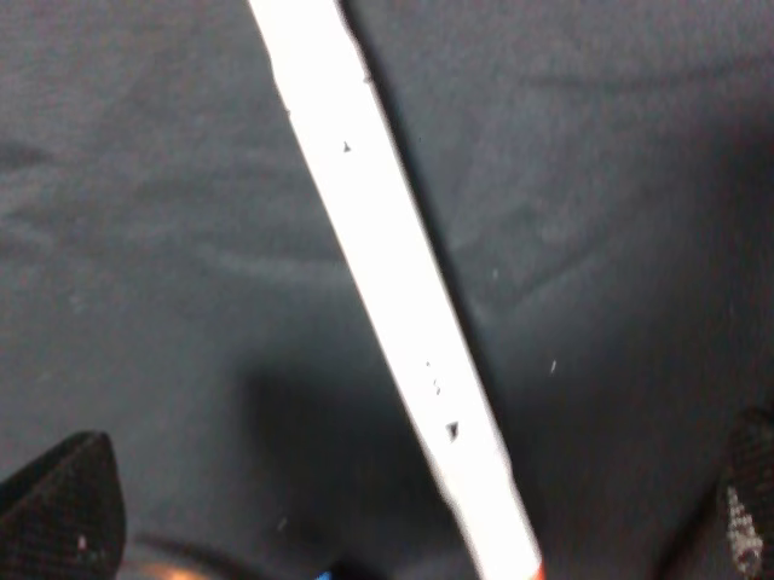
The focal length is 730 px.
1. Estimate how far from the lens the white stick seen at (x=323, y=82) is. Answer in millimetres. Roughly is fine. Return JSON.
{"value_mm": 139}
